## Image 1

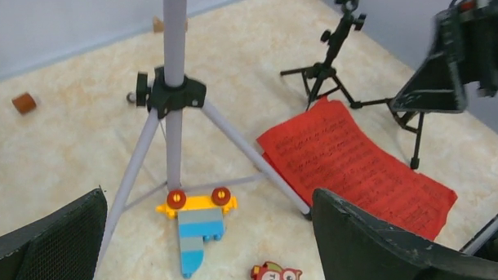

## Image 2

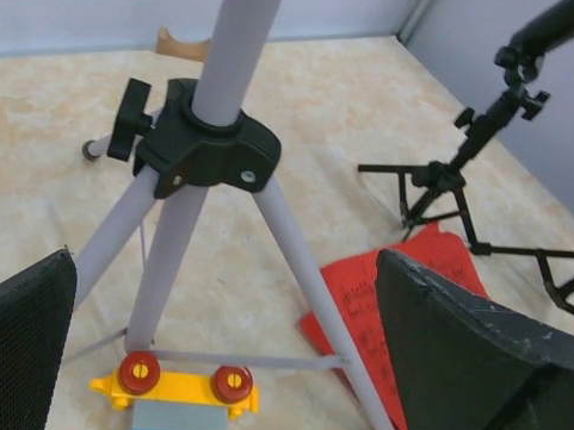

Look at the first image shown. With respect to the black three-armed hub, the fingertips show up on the right side of the frame.
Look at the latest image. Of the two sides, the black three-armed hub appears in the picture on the left.
